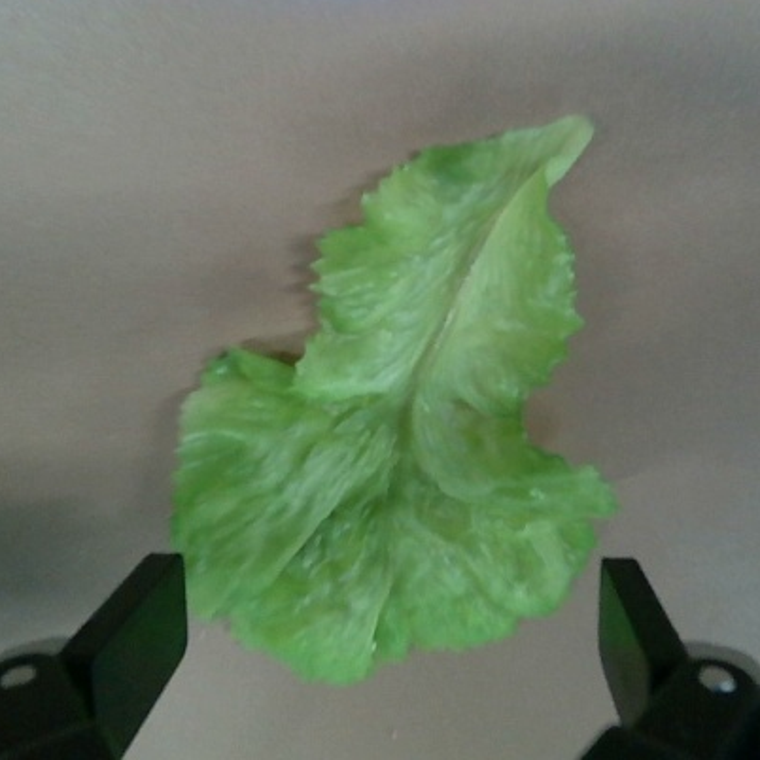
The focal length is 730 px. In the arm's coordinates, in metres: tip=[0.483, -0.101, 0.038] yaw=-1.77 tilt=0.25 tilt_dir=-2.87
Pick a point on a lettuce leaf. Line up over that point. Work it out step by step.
Lettuce leaf: pixel (369, 505)
Spot straight below the gripper: (390, 492)
Gap right in the picture ~ -0.006 m
Gap up in the picture ~ -0.004 m
Picture right, in the arm's axes = (cos(yaw), sin(yaw)) = (cos(-1.77), sin(-1.77)) = (-0.198, -0.980)
Picture up, in the arm's axes = (-sin(yaw), cos(yaw)) = (0.980, -0.198)
Move = gap right * picture right + gap up * picture up = -0.006 * (-0.198, -0.980) + (-0.004) * (0.980, -0.198) = (-0.003, 0.007) m
Goal = tip + move = (0.483, -0.101) + (-0.003, 0.007) = (0.480, -0.094) m
Distance to move = sqrt((-0.003)**2 + 0.007**2) = 0.008 m
Lined up already (within 0.02 m)? 0.008 < 0.02, so yes
